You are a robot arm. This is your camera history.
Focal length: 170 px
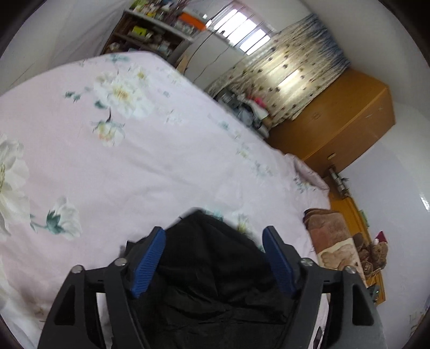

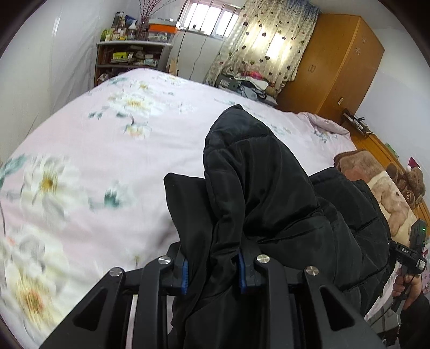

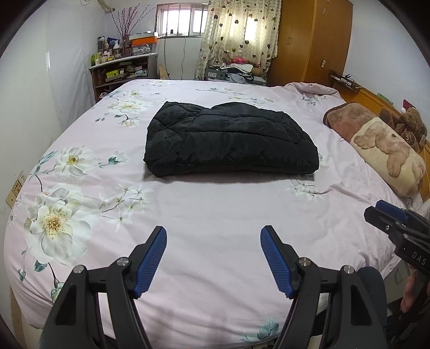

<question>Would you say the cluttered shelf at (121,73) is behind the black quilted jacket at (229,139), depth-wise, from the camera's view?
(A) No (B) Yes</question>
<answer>(B) Yes</answer>
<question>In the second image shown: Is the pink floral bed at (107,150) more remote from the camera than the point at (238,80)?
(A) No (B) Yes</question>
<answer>(A) No</answer>
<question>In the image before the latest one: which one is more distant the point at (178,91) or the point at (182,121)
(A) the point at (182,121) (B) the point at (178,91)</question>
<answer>(B) the point at (178,91)</answer>
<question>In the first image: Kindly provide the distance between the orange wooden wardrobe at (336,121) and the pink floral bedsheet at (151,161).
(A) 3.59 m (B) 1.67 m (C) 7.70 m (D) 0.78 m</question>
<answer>(B) 1.67 m</answer>
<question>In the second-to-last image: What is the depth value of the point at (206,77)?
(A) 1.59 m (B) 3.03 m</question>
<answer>(A) 1.59 m</answer>
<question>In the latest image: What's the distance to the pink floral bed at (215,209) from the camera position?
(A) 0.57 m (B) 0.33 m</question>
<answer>(B) 0.33 m</answer>
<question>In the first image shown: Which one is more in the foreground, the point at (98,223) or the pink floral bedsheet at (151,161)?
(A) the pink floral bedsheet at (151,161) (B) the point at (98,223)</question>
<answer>(B) the point at (98,223)</answer>
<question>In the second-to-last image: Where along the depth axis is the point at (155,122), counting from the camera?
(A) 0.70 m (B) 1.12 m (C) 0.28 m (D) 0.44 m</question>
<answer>(D) 0.44 m</answer>
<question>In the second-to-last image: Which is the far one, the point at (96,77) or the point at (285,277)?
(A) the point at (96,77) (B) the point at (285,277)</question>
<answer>(A) the point at (96,77)</answer>
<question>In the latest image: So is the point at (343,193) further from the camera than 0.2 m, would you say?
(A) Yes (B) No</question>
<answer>(A) Yes</answer>
